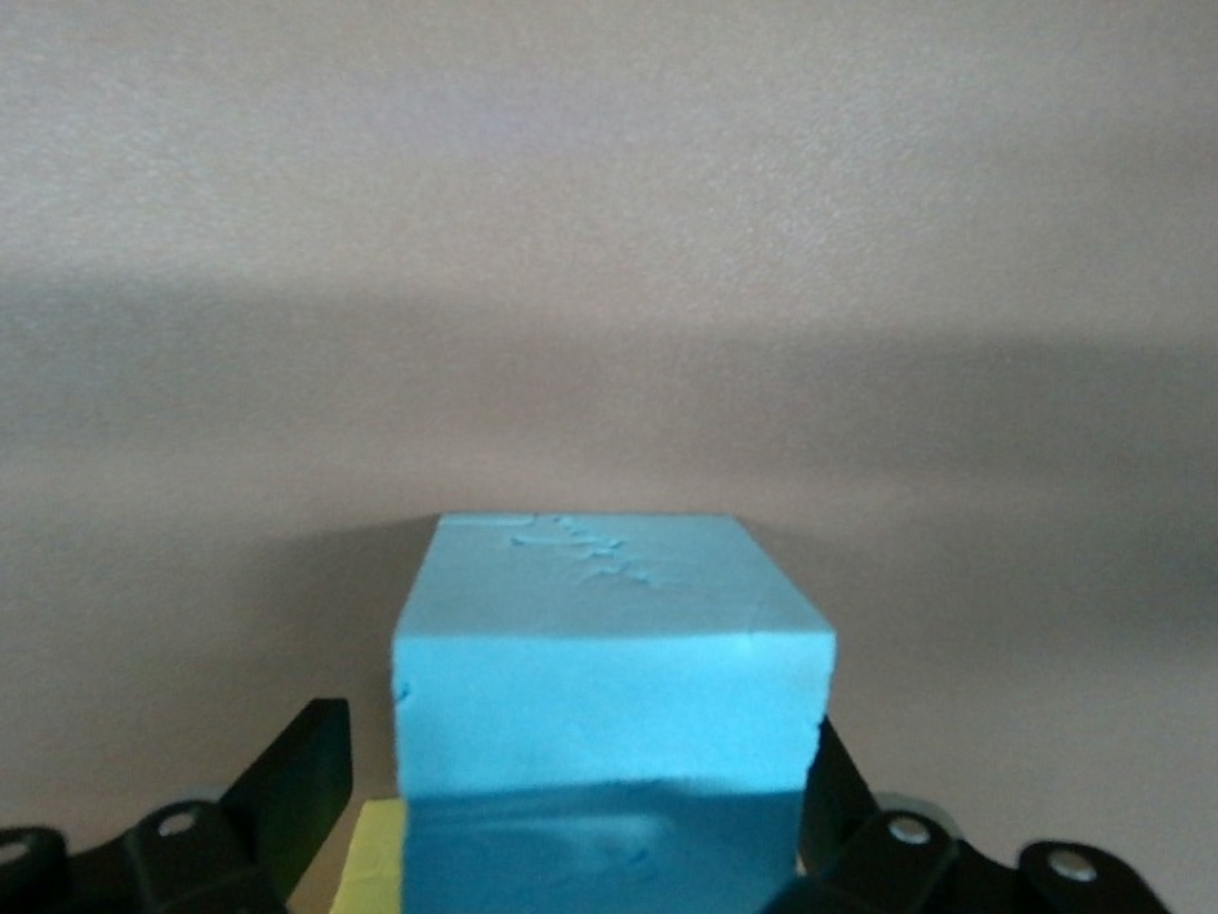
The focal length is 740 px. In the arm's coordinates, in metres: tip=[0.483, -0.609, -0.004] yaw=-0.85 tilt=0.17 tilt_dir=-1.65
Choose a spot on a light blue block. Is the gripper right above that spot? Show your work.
Light blue block: at (613, 703)
Spot straight below the gripper: (568, 740)
Offset right in the picture ≈ 0.004 m
Offset up in the picture ≈ 0.041 m
Picture right, in the arm's axes = (cos(yaw), sin(yaw)) = (cos(-0.85), sin(-0.85)) = (0.660, -0.751)
Picture up, in the arm's axes = (-sin(yaw), cos(yaw)) = (0.751, 0.660)
Move = offset right · picture right + offset up · picture up = 0.004 · (0.660, -0.751) + 0.041 · (0.751, 0.660) = (0.033, 0.024) m
Target = tip + move = (0.483, -0.609) + (0.033, 0.024) = (0.516, -0.585) m
Length of the move = √(0.033² + 0.024²) = 0.041 m
Lined up (within 0.02 m)? 0.041 ≥ 0.02, so no
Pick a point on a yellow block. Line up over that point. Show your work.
Yellow block: at (373, 861)
Spot straight below the gripper: (568, 740)
Offset right in the picture ≈ -0.042 m
Offset up in the picture ≈ -0.014 m
Picture right, in the arm's axes = (cos(yaw), sin(yaw)) = (cos(-0.85), sin(-0.85)) = (0.660, -0.751)
Picture up, in the arm's axes = (-sin(yaw), cos(yaw)) = (0.751, 0.660)
Move = offset right · picture right + offset up · picture up = -0.042 · (0.660, -0.751) + (-0.014) · (0.751, 0.660) = (-0.038, 0.022) m
Target = tip + move = (0.483, -0.609) + (-0.038, 0.022) = (0.445, -0.587) m
Length of the move = √((-0.038)² + 0.022²) = 0.044 m
Lined up before moving (within 0.02 m)? 0.044 ≥ 0.02, so no
